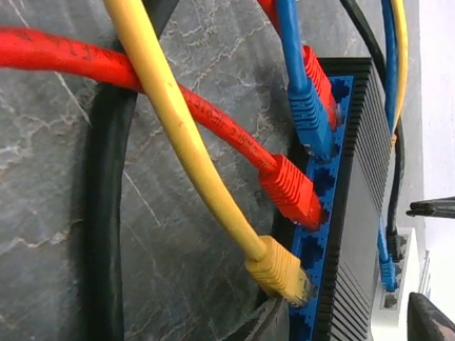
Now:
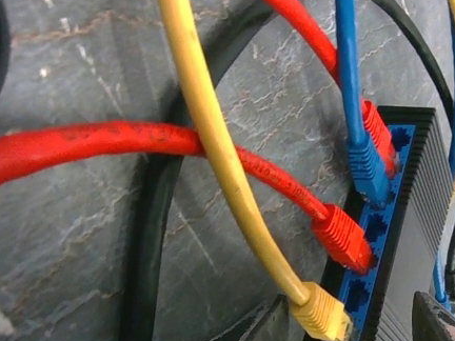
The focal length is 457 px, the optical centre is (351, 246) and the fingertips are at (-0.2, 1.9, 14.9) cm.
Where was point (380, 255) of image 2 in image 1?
[330, 209]
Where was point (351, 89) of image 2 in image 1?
[290, 28]
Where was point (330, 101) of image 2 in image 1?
[262, 45]
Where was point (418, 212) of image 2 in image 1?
[363, 165]
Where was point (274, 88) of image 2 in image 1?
[203, 23]
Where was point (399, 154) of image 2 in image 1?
[340, 105]
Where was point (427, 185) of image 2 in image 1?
[369, 138]
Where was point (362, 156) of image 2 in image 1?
[306, 103]
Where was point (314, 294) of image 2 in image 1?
[271, 249]
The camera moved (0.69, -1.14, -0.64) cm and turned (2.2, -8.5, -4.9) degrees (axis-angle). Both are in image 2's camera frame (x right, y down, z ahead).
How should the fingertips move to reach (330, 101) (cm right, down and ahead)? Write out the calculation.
Same point in image 1: (262, 45)
Lens distortion: small
Corrected for the turn = (262, 45) rotated by (-2.2, 8.5, 4.9) degrees = (348, 65)
Disparity in y = 65 - 101 = -36 px
Pixels from centre = 65 - 246 = -181 px
Depth = (focal length × move down - pixels from centre × move ahead) / disparity = (457 × (-1.14) - (-181) × (-0.64)) / (-36) = (-520.98 - 115.84) / (-36) = -636.82 / (-36) = 17.7 cm
Right of the camera = (x - centre x) × depth / focal length = (330 - 351) × 17.7 / 457 = -0.8 cm
Down from the camera = (y - centre y) × depth / focal length = (101 - 246) × 17.7 / 457 = -5.6 cm
From the fingertips = (right, down, depth) - fingertips = (-0.8, -5.6, 17.7) - (-0.2, 1.9, 14.9) = (-0.6, -7.5, 2.8) cm
If I closed now, would that point be between the fingertips? no
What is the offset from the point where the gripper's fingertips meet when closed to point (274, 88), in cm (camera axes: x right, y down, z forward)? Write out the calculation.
Same point in image 1: (203, 23)
Lens distortion: small
Corrected for the turn = (203, 23) rotated by (-2.2, 8.5, 4.9) degrees = (294, 43)
Disparity in y = 43 - 88 = -45 px
Pixels from centre = 43 - 246 = -203 px
Depth = (focal length × move down - pixels from centre × move ahead) / disparity = (457 × (-1.14) - (-203) × (-0.64)) / (-45) = (-520.98 - 129.92) / (-45) = -650.9 / (-45) = 14.5 cm
Right of the camera = (x - centre x) × depth / focal length = (274 - 351) × 14.5 / 457 = -2.4 cm
Down from the camera = (y - centre y) × depth / focal length = (88 - 246) × 14.5 / 457 = -5.0 cm
From the fingertips = (right, down, depth) - fingertips = (-2.4, -5.0, 14.5) - (-0.2, 1.9, 14.9) = (-2.2, -6.9, -0.4) cm
If I closed now, would that point be between the fingertips? no
